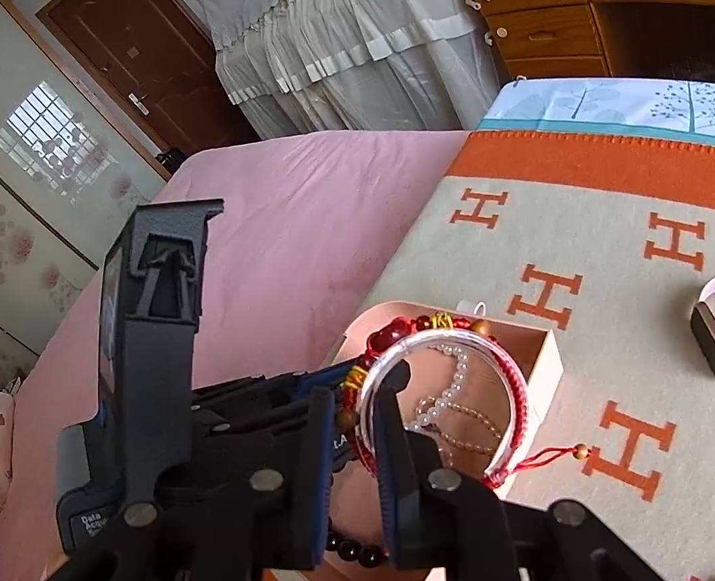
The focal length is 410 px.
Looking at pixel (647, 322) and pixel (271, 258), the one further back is pixel (271, 258).
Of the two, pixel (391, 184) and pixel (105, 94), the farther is pixel (105, 94).
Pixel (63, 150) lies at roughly 185 centimetres from the camera.
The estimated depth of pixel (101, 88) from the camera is 229 centimetres.
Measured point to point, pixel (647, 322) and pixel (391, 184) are 52 centimetres apart.
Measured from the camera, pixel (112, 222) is 217 centimetres away.
